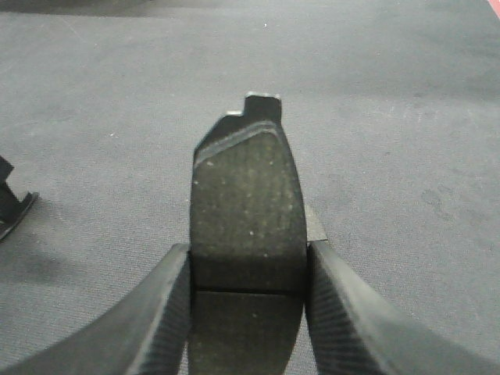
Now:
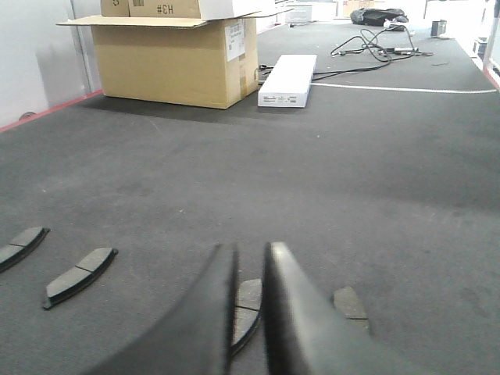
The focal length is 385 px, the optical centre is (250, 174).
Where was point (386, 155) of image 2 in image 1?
[341, 42]
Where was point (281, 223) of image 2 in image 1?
hidden
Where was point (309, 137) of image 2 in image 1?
[255, 28]
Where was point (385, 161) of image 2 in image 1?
[340, 50]
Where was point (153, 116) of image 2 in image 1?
[67, 15]
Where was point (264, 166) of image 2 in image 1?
[205, 68]
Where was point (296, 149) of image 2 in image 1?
[241, 44]
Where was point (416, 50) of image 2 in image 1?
out of view
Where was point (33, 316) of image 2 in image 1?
out of view
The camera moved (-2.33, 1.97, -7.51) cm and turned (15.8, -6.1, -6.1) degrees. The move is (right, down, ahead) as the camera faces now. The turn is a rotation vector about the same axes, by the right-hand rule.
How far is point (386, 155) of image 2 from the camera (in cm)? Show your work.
Match in image 1: (341, 42)
Lens distortion: small
Without the rotation = (341, 42) rotated by (-15.8, 6.1, 6.1) degrees = (388, 163)
Parallax in y = 163 - 155 = 8 px, too small to triangulate
Depth ≈ 82.0 cm
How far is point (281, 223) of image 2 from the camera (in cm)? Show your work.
Match in image 1: hidden, so can't triangulate
Depth ≈ 60.4 cm
